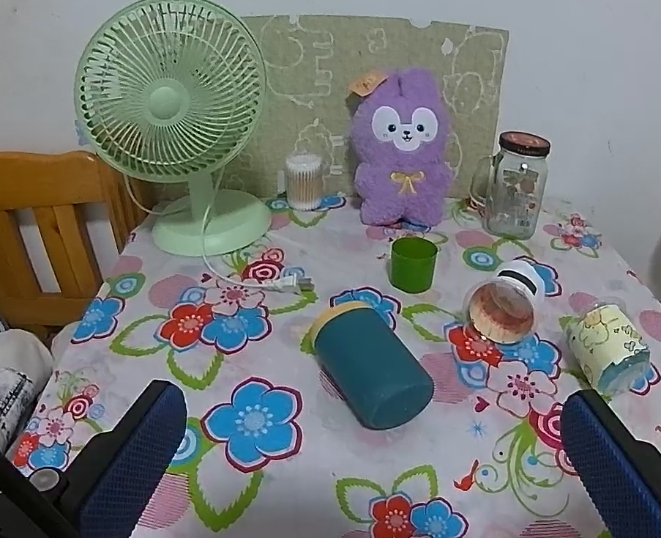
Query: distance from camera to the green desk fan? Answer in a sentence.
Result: Along the camera's viewing axis, the green desk fan is 438 mm out.
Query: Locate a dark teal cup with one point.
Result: (372, 369)
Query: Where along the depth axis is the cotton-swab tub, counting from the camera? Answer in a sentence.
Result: The z-distance from the camera to the cotton-swab tub is 655 mm.
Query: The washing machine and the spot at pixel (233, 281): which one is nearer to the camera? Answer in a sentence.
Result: I'd need a view that shows the washing machine, and this one doesn't.
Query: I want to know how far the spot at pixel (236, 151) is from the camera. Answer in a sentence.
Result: The spot at pixel (236, 151) is at a depth of 503 mm.
